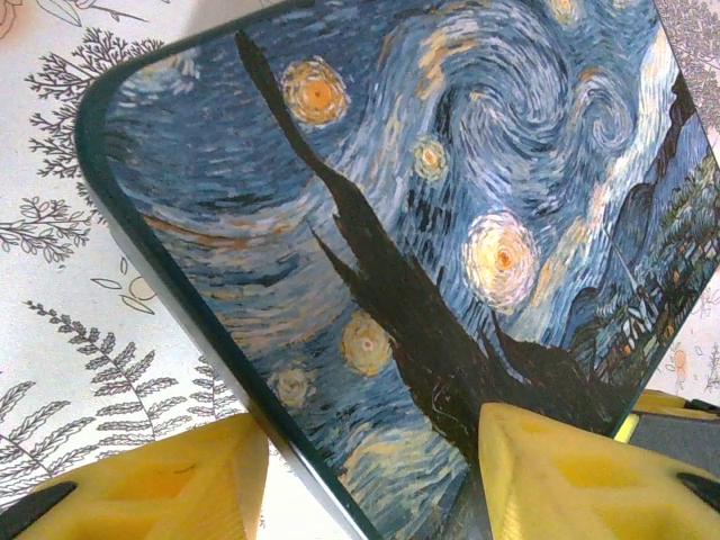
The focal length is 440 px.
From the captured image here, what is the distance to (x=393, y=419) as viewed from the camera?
87mm

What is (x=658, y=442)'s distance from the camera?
5.32 inches

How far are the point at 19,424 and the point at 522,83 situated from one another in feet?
0.52

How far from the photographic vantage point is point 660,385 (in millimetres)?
260

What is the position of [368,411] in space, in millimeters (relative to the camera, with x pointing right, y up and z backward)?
(1, -27, -84)

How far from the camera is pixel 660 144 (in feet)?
0.46

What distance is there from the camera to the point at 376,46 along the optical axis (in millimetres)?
89

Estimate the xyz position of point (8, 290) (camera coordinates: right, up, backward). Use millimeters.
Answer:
(-95, -5, -115)

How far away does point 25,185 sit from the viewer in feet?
0.39

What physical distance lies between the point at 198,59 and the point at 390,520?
9.1 cm

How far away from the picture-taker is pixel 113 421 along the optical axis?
0.409ft

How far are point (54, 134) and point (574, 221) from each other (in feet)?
0.48

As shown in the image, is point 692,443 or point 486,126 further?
point 692,443

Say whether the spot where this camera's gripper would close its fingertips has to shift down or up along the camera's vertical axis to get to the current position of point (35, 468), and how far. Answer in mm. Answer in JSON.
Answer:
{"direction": "down", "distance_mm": 18}

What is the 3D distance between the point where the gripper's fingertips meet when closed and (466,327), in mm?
30

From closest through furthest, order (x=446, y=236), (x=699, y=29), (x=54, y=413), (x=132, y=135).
(x=132, y=135), (x=446, y=236), (x=54, y=413), (x=699, y=29)

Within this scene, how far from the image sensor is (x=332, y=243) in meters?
0.08

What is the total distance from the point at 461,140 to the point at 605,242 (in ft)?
0.18

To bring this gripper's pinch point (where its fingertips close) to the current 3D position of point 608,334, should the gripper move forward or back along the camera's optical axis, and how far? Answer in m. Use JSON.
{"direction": "forward", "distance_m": 0.024}

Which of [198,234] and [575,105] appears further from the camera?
[575,105]

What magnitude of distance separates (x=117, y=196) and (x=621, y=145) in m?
0.13

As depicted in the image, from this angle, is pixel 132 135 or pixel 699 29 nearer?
pixel 132 135

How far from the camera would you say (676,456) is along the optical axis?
0.13 meters

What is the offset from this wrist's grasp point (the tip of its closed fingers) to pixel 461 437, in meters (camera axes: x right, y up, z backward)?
(0.019, -0.001, 0.000)

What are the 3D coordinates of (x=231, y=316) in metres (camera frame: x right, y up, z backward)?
(-0.022, -0.008, -0.072)

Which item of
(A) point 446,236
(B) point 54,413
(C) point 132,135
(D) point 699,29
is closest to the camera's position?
(C) point 132,135
